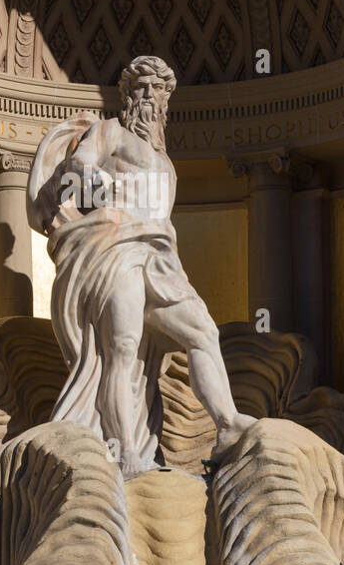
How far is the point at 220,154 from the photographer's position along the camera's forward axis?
20780 millimetres

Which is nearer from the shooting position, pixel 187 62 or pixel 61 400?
pixel 61 400

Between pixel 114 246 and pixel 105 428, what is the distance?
159 centimetres

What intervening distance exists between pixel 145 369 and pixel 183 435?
103cm

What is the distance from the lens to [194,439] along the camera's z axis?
1793 centimetres

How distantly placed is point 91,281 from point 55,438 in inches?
83.3

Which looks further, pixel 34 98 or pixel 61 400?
pixel 34 98

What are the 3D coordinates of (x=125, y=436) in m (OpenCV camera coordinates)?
(-0.40, 1.32, 16.62)

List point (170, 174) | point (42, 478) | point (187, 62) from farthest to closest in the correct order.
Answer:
1. point (187, 62)
2. point (170, 174)
3. point (42, 478)

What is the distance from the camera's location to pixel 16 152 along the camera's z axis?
20107 millimetres

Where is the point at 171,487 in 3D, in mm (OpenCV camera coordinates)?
(-9, 1650, 15626)

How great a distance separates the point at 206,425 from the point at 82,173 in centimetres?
266

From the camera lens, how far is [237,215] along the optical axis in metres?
21.4

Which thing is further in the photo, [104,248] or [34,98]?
[34,98]

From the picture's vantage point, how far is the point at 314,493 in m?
15.7

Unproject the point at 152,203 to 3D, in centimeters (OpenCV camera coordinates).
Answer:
(-18, -71, 1741)

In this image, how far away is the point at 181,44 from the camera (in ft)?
69.4

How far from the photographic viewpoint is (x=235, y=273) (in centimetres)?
2122

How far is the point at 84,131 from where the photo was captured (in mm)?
18050

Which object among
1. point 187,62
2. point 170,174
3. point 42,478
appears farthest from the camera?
point 187,62

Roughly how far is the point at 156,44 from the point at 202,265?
247 cm

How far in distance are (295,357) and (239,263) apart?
110 inches

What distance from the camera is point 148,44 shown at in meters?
21.2
